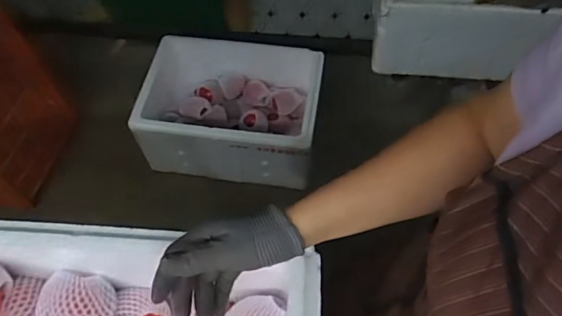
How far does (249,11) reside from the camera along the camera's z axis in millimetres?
1640

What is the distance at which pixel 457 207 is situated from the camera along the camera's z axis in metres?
0.307

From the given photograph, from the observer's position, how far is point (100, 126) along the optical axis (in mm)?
1631

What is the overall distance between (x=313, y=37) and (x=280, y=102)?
368 mm

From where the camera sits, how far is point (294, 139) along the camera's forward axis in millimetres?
1241

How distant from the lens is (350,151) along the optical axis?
61.97 inches

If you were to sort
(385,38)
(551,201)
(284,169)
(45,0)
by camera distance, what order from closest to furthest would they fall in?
(551,201)
(385,38)
(284,169)
(45,0)

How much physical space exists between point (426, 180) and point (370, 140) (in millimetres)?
1181

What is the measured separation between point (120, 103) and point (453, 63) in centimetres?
113.2

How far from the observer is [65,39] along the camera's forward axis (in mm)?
1578

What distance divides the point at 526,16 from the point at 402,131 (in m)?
0.582

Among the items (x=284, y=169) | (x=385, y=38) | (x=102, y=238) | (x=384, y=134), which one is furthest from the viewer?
(x=384, y=134)

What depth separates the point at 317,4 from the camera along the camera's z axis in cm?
158.4

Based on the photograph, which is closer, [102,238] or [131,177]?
[102,238]

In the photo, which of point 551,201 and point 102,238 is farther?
point 102,238

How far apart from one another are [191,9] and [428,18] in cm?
87.8

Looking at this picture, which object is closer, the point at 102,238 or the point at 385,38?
the point at 102,238

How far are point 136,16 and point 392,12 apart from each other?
102.5 cm

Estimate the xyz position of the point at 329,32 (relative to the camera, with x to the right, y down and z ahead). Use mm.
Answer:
(176, -457, 1680)

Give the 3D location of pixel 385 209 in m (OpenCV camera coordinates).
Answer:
(0.095, 0.047, 0.420)

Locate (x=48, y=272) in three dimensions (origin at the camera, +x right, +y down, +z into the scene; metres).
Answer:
(-0.270, 0.132, 0.537)

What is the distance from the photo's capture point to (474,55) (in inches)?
47.19

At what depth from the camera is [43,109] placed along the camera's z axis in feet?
4.808
